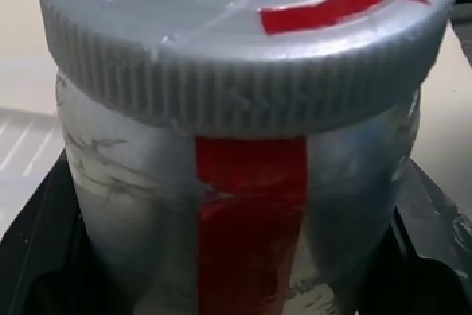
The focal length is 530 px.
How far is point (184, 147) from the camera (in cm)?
6.2
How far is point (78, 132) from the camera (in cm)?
7.2
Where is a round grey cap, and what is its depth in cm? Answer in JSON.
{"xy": [229, 12], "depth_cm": 5.9}
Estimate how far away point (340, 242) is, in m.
0.074
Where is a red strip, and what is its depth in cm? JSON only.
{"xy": [250, 214], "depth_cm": 6.6}
